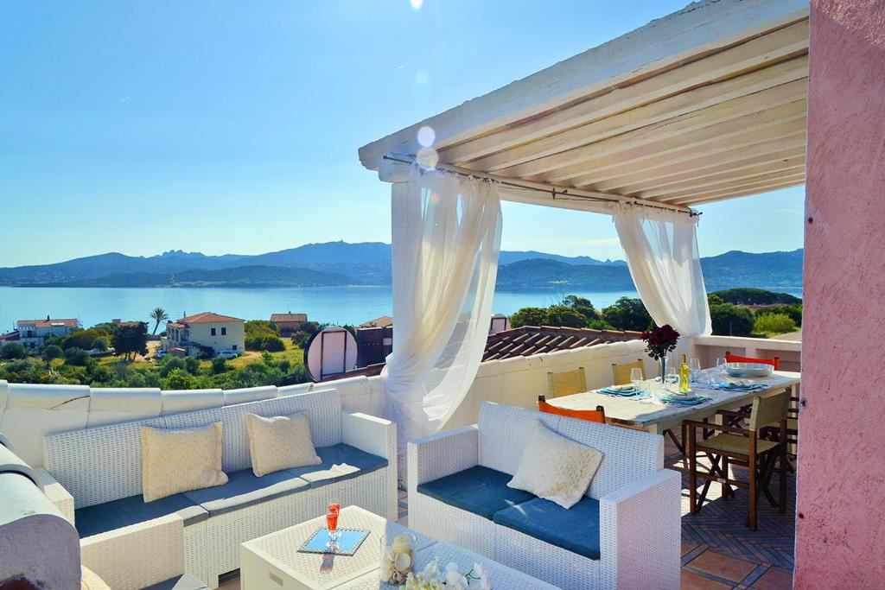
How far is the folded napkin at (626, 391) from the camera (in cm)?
443.8
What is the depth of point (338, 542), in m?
2.52
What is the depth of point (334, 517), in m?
2.50
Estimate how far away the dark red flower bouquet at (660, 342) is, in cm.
456.2
